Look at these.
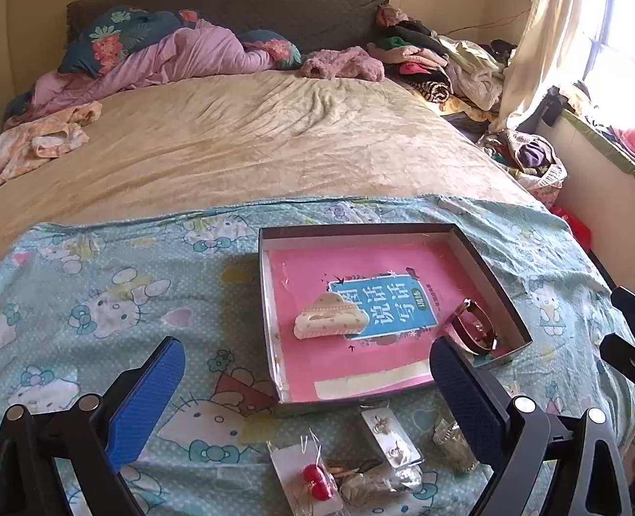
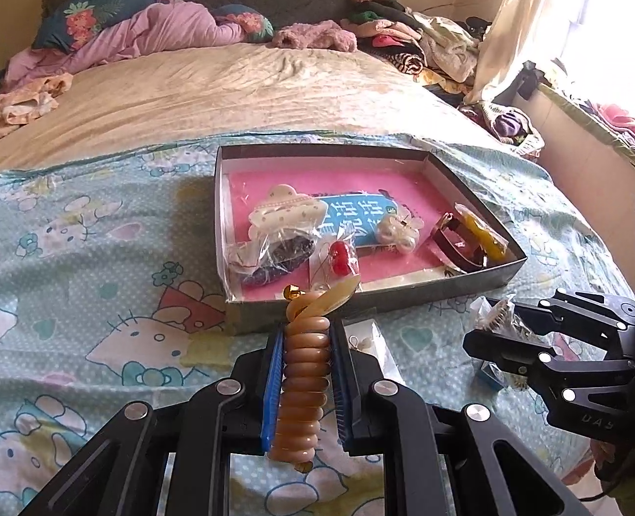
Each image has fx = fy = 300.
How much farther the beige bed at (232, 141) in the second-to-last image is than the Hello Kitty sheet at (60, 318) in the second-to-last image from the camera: 0.363 m.
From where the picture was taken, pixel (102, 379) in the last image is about 0.152 m away.
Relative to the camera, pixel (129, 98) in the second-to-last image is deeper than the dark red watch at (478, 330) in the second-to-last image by 0.562 m.
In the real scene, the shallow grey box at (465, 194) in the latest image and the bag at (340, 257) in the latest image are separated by 0.222 m, point to point.
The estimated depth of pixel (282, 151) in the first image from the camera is 0.611 m.
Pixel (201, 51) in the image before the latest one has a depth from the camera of 1.022 m.
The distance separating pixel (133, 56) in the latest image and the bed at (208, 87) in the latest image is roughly 0.782 m.
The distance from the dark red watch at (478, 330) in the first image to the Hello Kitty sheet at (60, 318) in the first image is 0.516 m.
